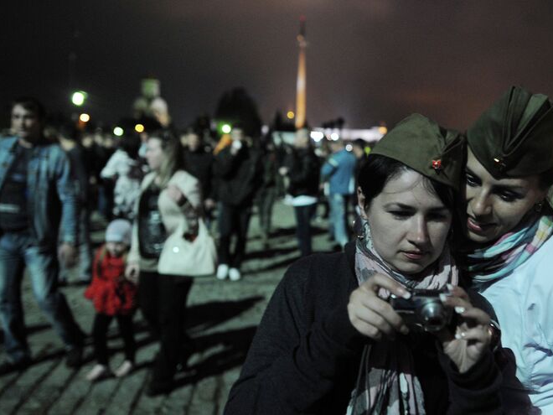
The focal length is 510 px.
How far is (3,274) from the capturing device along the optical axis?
4.95 metres

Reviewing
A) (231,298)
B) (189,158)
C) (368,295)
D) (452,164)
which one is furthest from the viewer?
(189,158)

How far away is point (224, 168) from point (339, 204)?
3.00 m

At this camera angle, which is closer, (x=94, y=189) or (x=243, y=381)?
(x=243, y=381)

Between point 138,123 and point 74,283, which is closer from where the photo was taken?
point 74,283

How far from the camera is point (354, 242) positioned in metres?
1.79

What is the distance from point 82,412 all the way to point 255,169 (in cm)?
522

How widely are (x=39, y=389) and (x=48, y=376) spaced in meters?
0.26

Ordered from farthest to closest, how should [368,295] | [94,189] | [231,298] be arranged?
[94,189]
[231,298]
[368,295]

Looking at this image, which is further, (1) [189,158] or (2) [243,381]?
(1) [189,158]

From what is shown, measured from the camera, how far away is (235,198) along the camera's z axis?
8.49 m

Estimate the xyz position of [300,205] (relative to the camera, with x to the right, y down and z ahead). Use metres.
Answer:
(0.43, -0.03, 9.07)

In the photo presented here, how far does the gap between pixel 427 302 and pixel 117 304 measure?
161 inches

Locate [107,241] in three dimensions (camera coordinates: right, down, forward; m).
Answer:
(-1.63, 0.32, 4.96)

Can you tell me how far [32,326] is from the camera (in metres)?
6.23

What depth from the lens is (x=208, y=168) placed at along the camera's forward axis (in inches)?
369

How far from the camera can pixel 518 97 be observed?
5.63 ft

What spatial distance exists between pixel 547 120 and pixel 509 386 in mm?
907

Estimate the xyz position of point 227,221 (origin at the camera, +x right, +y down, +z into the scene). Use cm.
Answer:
(-82, 24, 855)

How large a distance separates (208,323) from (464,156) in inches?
200

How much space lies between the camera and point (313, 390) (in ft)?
4.57

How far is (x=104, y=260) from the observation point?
5002mm

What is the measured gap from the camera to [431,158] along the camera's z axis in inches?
61.1
